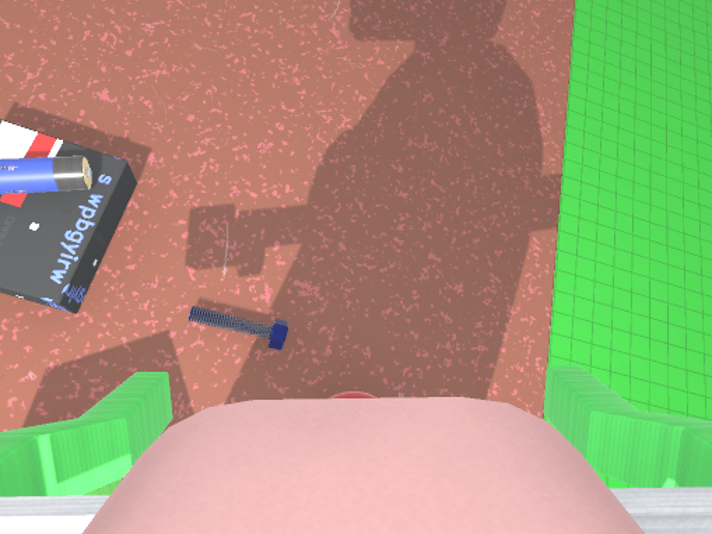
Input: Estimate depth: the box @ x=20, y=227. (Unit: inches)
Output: I'd estimate 7.9 inches.
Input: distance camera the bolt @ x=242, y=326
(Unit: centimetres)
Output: It's roughly 22.5 centimetres from the lens.
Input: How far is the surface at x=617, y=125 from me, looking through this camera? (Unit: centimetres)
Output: The camera is 137.8 centimetres from the surface at x=617, y=125.
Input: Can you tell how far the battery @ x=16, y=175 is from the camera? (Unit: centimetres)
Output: Close to 19.3 centimetres.
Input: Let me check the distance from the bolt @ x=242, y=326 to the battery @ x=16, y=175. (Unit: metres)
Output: It's about 0.111 metres.
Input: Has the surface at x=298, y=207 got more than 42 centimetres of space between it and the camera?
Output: no
